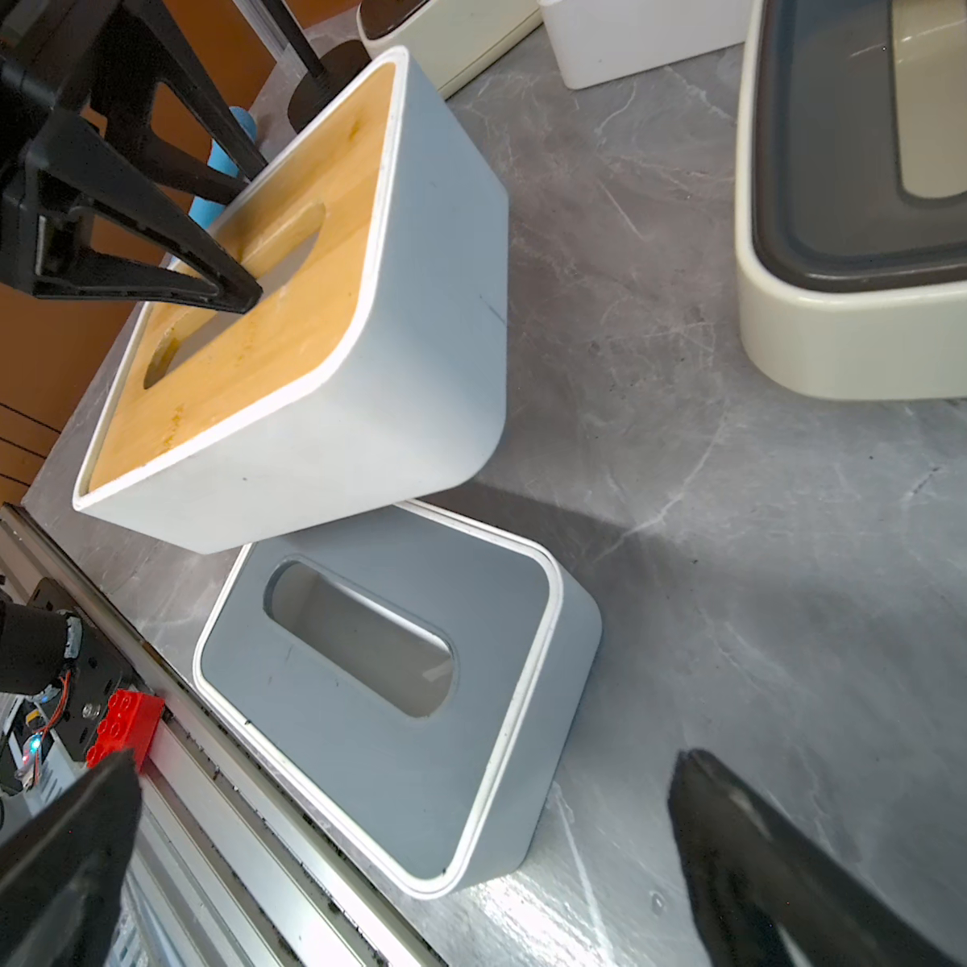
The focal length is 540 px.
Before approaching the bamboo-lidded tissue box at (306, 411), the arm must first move 0.03 m to the left and 0.04 m up.
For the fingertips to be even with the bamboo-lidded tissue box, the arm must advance 0.06 m.
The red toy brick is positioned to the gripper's left.
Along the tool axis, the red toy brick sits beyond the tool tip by 0.20 m.
